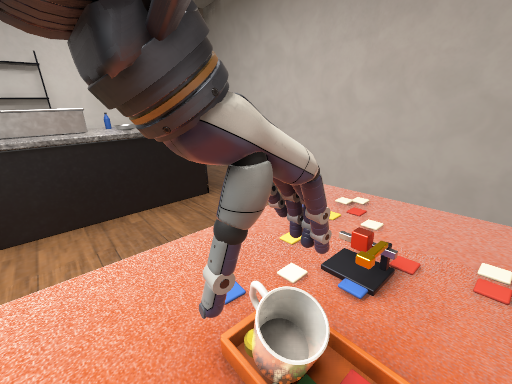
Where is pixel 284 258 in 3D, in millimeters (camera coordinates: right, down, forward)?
(70, 162, 597)

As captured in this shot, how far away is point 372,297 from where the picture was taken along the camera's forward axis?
0.465 m

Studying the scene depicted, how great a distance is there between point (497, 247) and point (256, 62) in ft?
13.241

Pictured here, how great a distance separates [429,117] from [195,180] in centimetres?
271.3

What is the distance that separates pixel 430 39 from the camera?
87.87 inches

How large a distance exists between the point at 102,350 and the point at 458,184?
115.38 inches

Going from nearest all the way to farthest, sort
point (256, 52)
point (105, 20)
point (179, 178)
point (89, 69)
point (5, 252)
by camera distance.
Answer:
point (105, 20) → point (89, 69) → point (5, 252) → point (179, 178) → point (256, 52)

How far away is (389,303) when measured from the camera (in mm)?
450

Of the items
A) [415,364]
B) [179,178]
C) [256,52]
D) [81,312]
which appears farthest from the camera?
[256,52]

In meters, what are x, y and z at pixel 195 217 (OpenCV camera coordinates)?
(-0.666, 0.281, 2.694)

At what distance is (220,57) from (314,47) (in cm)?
215.6

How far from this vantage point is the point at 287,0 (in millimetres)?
3242

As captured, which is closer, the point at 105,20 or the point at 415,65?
the point at 105,20

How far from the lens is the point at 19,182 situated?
2153 millimetres

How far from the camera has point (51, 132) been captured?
256.1 centimetres

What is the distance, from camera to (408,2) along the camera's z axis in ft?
7.508

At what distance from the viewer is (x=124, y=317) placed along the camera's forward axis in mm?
443

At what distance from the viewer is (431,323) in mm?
406

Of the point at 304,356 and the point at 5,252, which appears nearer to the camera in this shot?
the point at 304,356

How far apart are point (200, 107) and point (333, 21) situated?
11.431 ft

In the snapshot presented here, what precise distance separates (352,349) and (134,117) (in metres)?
0.383

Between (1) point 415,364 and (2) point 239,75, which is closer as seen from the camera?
(1) point 415,364

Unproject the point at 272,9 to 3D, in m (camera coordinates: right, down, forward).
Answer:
(0.233, -2.576, 3.455)
